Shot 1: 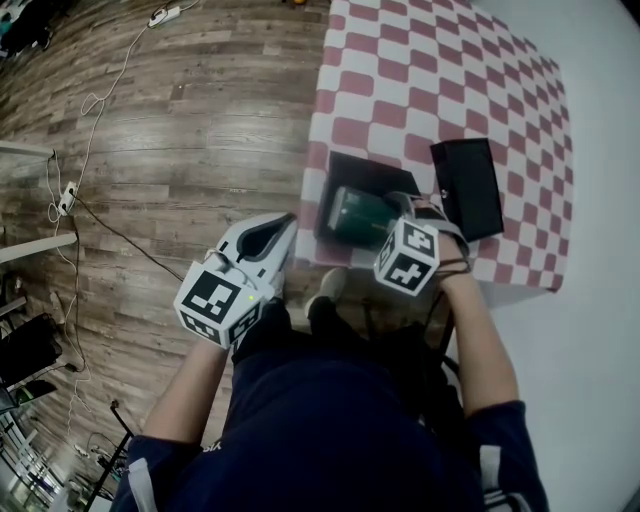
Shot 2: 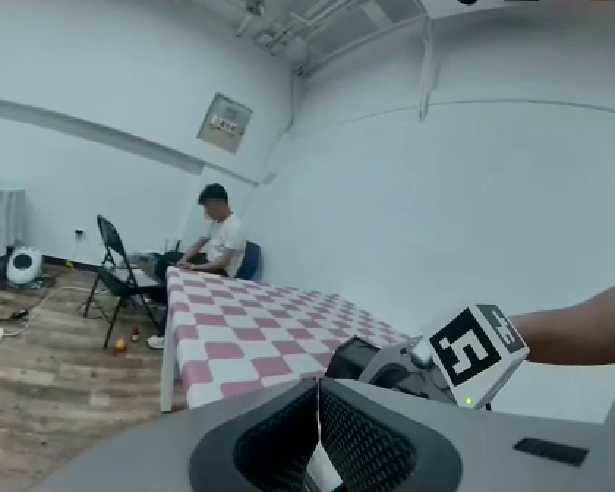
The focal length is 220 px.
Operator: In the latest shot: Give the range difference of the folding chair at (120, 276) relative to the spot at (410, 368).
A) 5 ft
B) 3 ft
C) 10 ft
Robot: B
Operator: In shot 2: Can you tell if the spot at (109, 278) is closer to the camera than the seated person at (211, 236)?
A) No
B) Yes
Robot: B
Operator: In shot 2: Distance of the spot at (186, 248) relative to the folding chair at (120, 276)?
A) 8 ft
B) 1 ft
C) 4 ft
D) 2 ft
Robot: C
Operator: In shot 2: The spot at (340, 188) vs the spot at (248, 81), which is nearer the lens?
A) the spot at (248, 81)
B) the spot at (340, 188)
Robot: B
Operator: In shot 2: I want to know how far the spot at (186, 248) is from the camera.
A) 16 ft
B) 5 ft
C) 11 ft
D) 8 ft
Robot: D
